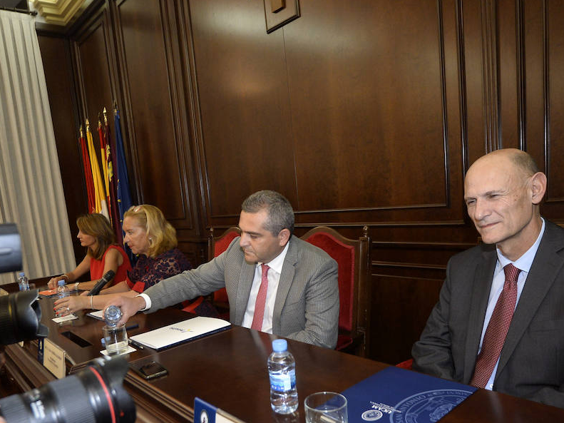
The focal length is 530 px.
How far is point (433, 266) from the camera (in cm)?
231.1
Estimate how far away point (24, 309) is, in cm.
110.4
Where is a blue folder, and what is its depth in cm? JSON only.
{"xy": [401, 404], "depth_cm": 99.2}
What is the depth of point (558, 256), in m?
1.337
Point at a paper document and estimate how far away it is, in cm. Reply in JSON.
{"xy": [180, 332], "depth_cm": 163.0}
